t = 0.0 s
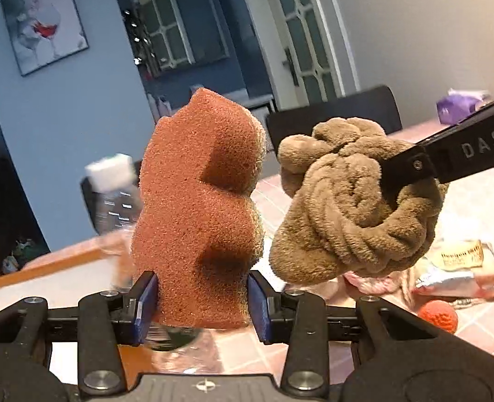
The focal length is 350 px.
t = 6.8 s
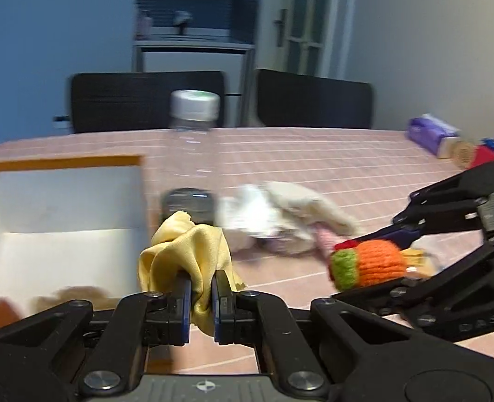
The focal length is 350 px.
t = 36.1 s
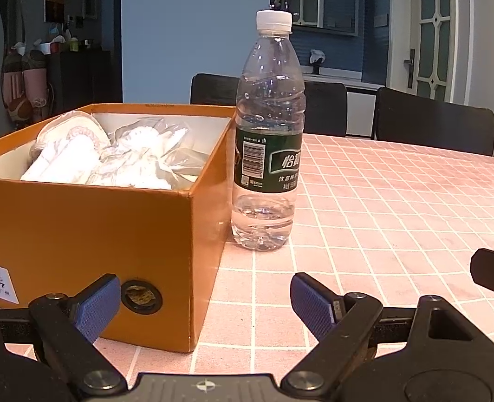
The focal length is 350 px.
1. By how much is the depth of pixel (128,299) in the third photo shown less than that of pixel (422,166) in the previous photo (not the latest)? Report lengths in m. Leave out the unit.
0.67
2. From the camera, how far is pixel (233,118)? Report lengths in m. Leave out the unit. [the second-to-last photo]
2.19
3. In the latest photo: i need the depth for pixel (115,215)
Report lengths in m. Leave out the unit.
0.17
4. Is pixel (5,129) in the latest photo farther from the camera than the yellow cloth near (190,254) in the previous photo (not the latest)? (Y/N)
Y.
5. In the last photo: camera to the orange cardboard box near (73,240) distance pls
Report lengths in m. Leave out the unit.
0.18
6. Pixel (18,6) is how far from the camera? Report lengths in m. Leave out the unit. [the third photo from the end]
1.42
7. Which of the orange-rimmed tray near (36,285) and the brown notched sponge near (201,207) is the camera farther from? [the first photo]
orange-rimmed tray
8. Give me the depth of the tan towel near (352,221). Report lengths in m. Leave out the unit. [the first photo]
0.20
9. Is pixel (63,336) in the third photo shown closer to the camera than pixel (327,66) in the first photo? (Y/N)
Y.
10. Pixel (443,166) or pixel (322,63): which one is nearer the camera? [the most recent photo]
pixel (443,166)
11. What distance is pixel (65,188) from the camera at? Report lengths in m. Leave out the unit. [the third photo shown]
0.17
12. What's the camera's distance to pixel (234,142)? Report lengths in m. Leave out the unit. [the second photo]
0.79
